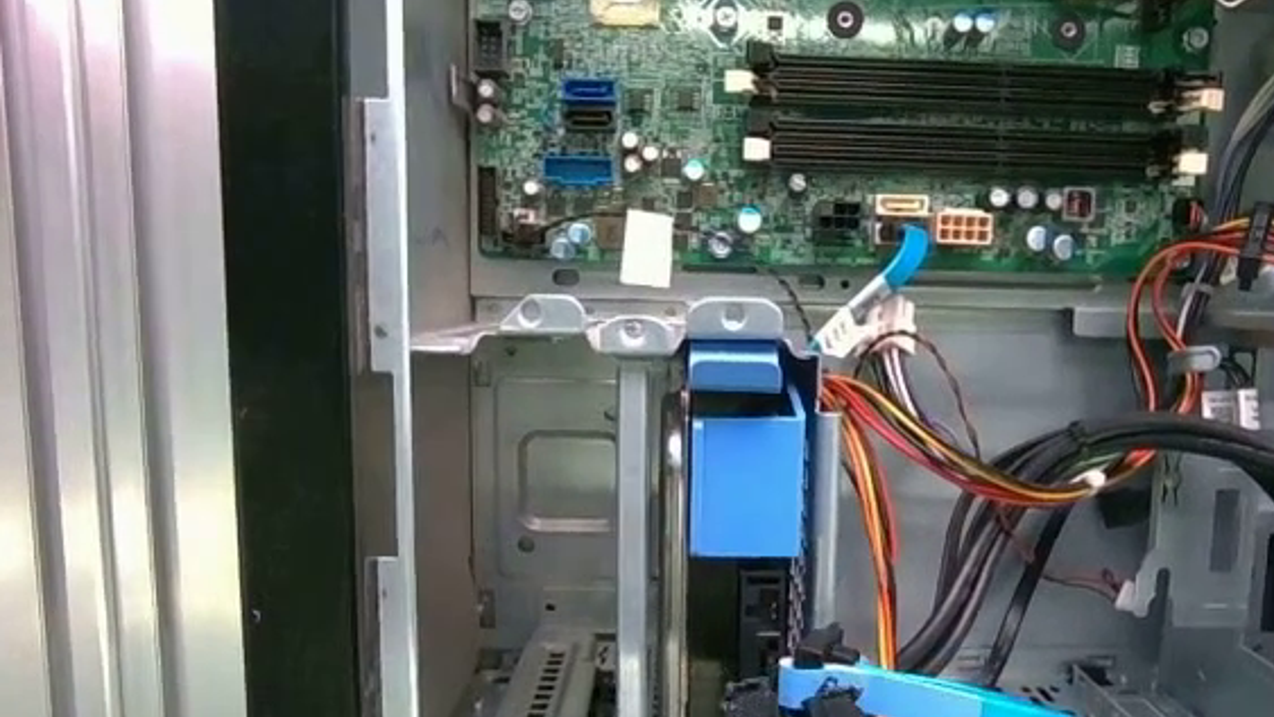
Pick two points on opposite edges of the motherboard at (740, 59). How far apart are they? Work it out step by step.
True size ~ 24.6 cm
Edges: (471, 56), (1209, 66)
Apparent size = sqrt((1209 - 471)**2 + (66 - 56)**2) = 738 px
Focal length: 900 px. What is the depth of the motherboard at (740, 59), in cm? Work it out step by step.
Depth = focal length * true size / apparent size = 900 * 24.6 / 738 = 30.0 cm
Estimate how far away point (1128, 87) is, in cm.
29.4
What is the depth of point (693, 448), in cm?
16.5
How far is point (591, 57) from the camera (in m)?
0.290
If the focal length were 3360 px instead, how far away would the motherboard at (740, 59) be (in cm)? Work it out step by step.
Depth = focal length * true size / apparent size = 3360 * 24.6 / 738 = 112.0 cm
